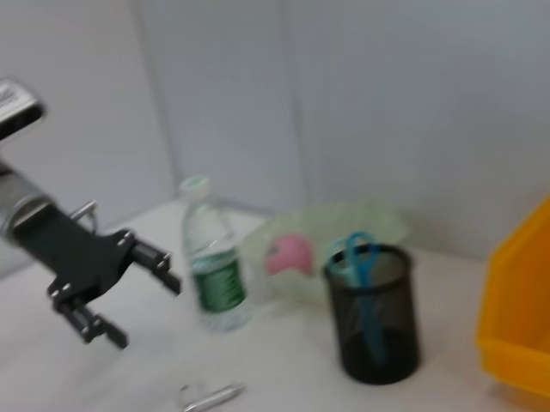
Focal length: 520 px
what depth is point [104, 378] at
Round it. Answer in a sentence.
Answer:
Relative to the camera, point [104, 378] sits at a depth of 23 in.
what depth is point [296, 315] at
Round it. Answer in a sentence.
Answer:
Relative to the camera, point [296, 315] sits at a depth of 24 in.
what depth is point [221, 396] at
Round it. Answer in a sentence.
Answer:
Relative to the camera, point [221, 396] sits at a depth of 20 in.
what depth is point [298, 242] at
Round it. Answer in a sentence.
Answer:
Relative to the camera, point [298, 242] sits at a depth of 26 in.
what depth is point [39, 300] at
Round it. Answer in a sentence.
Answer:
Relative to the camera, point [39, 300] sits at a depth of 31 in.
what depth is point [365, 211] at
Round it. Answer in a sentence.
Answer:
Relative to the camera, point [365, 211] sits at a depth of 28 in.
